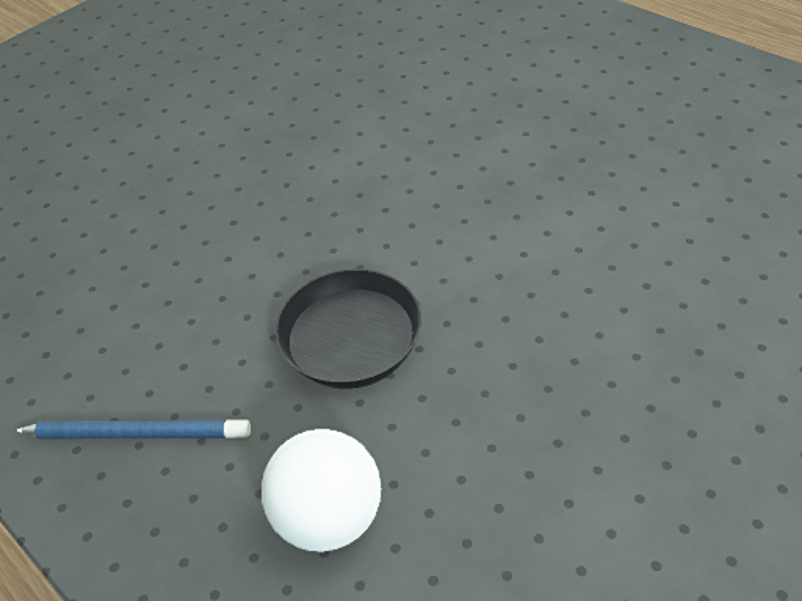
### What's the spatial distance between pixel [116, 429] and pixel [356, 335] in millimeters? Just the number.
143

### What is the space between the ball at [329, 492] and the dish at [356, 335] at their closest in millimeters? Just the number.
45

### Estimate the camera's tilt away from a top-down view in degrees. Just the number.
42

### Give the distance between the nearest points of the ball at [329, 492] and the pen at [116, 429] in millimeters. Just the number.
42

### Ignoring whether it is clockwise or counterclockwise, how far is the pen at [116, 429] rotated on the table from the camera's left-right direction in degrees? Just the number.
3

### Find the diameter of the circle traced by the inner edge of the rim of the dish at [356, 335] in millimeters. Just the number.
82

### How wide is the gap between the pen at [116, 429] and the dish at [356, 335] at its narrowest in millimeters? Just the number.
38

